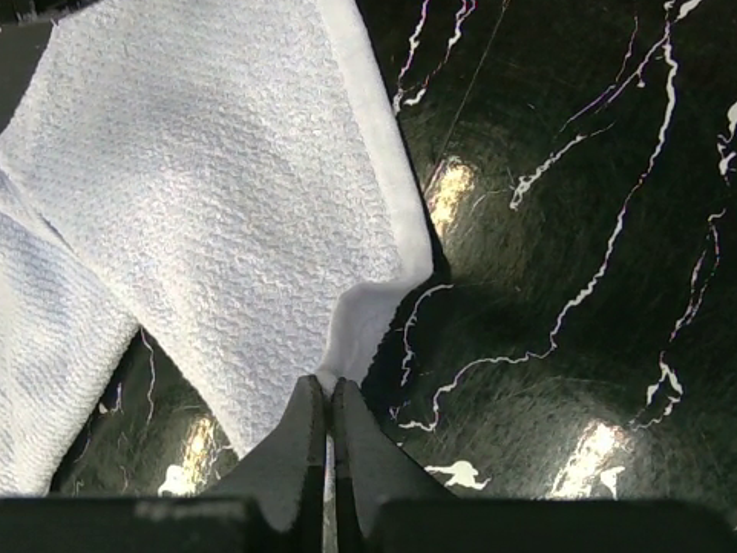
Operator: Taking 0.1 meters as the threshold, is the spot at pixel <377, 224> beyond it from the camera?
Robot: yes
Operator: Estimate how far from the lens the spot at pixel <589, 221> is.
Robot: 0.172 meters
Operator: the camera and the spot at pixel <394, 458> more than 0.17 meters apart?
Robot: no
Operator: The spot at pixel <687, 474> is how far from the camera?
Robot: 0.167 meters
